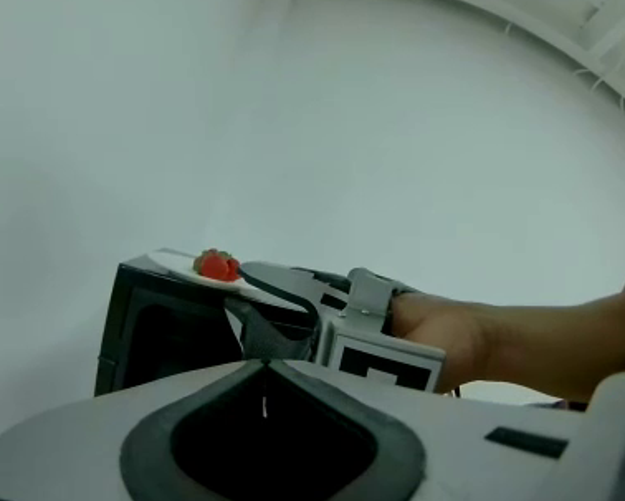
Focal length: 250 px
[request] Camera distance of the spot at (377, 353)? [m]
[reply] approx. 0.123 m
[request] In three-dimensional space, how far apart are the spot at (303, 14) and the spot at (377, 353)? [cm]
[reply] approx. 165.2 cm
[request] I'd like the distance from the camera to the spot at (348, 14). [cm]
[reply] approx. 107.7 cm
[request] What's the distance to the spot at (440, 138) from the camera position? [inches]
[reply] approx. 42.2 in
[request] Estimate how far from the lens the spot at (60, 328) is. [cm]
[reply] approx. 42.1 cm
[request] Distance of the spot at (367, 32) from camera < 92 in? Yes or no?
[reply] yes
